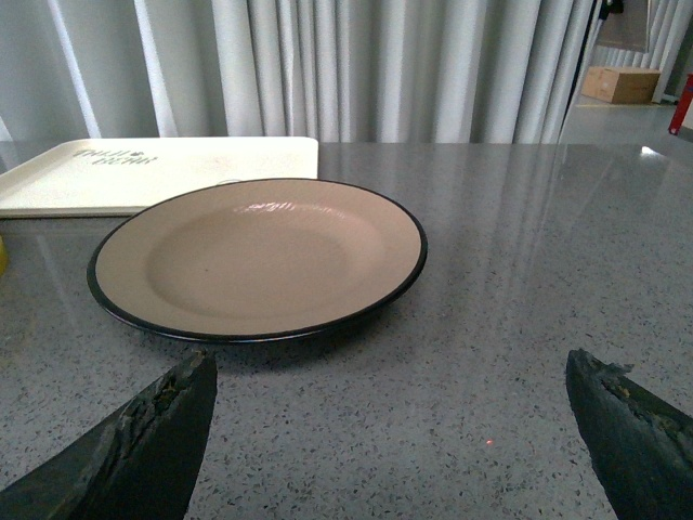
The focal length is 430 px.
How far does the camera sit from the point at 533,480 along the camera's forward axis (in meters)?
0.197

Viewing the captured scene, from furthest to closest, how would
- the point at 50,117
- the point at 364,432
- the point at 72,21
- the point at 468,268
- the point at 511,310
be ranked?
the point at 50,117 > the point at 72,21 > the point at 468,268 > the point at 511,310 > the point at 364,432

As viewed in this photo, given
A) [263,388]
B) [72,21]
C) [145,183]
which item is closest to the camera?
[263,388]

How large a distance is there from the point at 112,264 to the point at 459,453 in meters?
0.236

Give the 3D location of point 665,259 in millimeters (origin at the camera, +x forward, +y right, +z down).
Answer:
(381, 284, -5)

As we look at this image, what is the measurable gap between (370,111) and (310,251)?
0.456 meters

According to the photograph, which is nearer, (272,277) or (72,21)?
(272,277)

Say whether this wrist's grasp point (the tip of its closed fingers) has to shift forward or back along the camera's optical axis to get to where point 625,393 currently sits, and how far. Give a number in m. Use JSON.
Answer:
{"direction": "back", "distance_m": 0.019}

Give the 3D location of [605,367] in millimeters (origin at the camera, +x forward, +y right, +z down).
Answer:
(90, 55, 22)

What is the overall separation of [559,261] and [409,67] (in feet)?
1.409

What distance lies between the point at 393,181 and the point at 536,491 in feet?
1.377

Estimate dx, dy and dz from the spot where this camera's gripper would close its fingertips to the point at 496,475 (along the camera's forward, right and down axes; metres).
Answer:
(0.098, 0.062, 0.075)

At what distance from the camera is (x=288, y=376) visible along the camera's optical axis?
25.2cm

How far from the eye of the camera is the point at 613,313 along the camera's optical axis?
1.020 feet

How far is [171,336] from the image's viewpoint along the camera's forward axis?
213 mm

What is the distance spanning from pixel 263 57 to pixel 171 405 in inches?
26.20

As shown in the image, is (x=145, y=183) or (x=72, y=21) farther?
(x=72, y=21)

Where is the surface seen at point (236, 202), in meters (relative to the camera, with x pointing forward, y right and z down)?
(0.379, -0.097, -0.056)

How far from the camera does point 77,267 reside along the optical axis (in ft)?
1.184

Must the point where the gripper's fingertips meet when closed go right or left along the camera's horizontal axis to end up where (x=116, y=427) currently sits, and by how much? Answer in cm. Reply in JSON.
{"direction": "left", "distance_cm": 4.6}

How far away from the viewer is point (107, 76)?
26.55 inches

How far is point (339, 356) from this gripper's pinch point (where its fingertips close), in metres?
0.170

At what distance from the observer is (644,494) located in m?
0.077

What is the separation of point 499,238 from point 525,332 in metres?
0.144

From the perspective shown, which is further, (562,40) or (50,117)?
(50,117)

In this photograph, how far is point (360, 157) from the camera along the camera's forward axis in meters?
0.640

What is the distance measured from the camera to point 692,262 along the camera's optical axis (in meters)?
0.378
